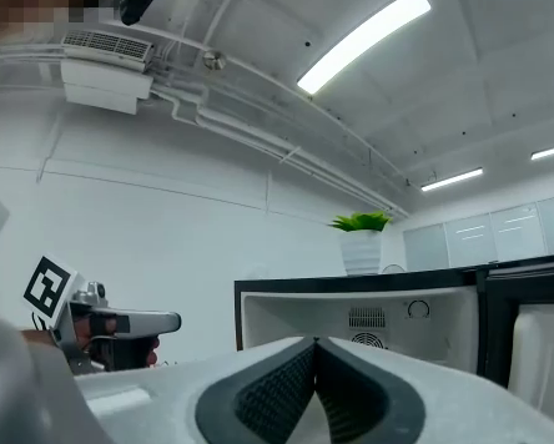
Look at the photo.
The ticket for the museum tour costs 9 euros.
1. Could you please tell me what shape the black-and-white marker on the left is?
Square
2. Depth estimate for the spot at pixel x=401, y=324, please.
The spot at pixel x=401, y=324 sits about 1.0 ft away.
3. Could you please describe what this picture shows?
A wide-angle view from a gripper shows an open, empty-looking small fridge with a potted plant on top, in a white room, with another hand-held gripper on the left.
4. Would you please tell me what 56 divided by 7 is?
It is 8
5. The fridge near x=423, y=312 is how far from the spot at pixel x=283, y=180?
About 8.9 ft apart.
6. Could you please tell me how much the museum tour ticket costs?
The museum tour ticket costs 9 euros.
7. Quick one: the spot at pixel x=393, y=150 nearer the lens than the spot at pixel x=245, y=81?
no
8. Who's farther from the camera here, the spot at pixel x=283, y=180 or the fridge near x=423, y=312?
The spot at pixel x=283, y=180, by depth.
